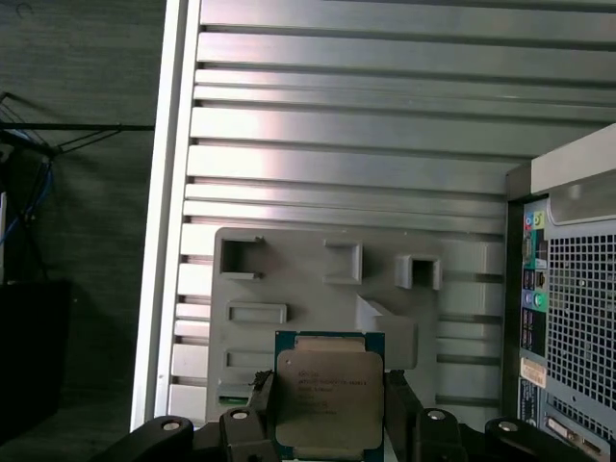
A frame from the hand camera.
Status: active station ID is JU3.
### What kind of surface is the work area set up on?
It is a silver metal surface with long parallel grooves.

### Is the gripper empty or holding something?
Holding something

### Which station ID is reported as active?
The active station ID is JU3.

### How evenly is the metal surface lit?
The lighting is uneven, with bright reflections on the left part of the metal and darker areas elsewhere.

### Could you estimate how far the computer case at <568, 289> is from the camera? A rough figure will do.
Roughly 29 centimeters

